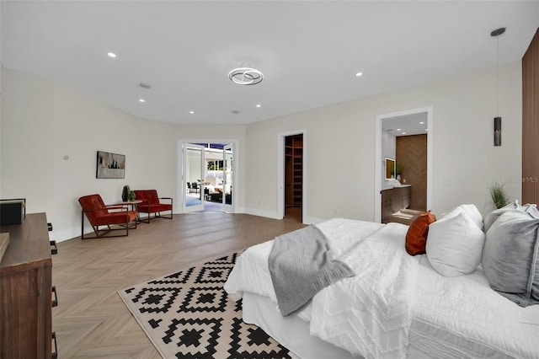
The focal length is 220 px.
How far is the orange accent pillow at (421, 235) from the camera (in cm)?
171.8
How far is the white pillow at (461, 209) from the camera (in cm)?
182.8
